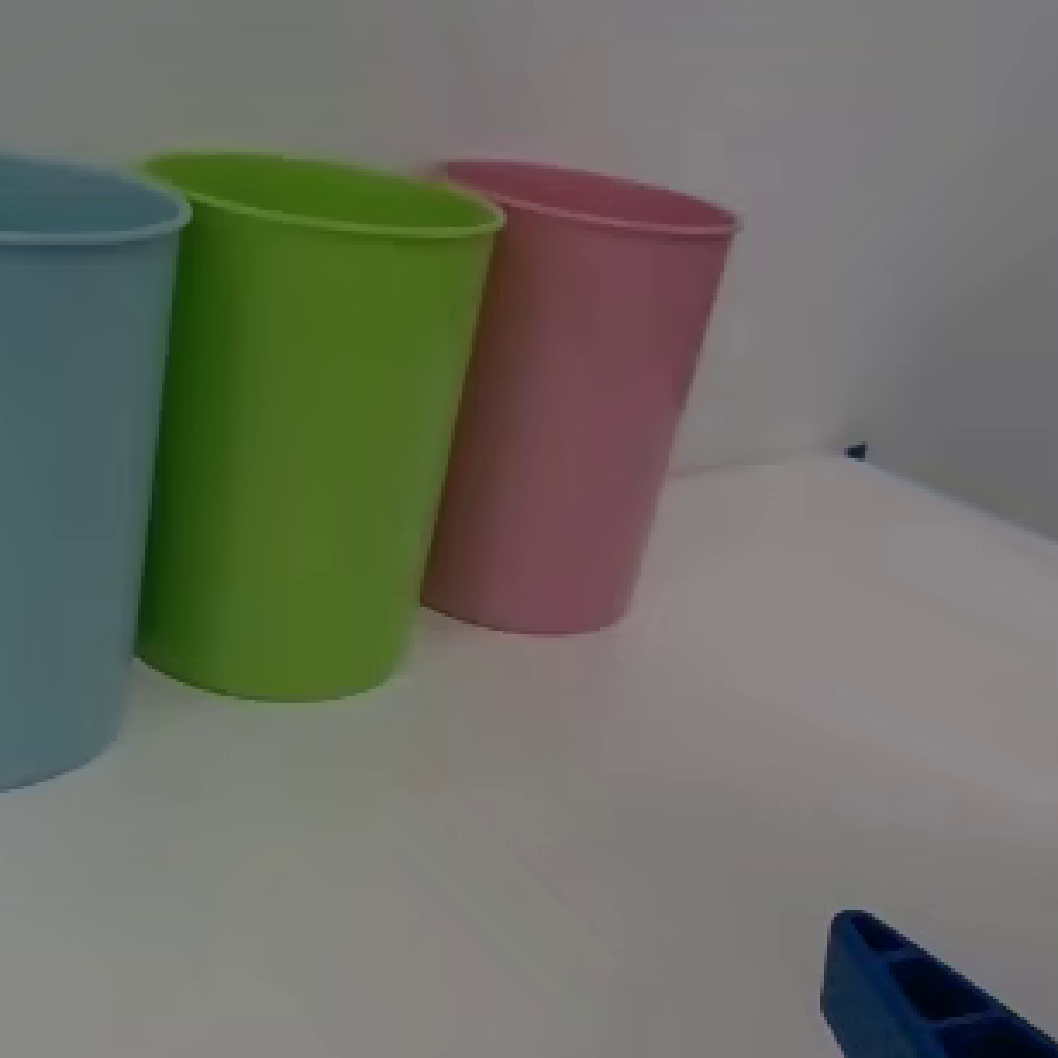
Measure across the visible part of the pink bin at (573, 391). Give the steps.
Real size: about 26.6 cm
Edge pixels: (544, 636), (586, 172)
Size in the image = sqrt((586 - 544)^2 + (636 - 172)^2) = 466 px
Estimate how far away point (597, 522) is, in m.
0.711
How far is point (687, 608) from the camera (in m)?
0.793
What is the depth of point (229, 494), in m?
0.592
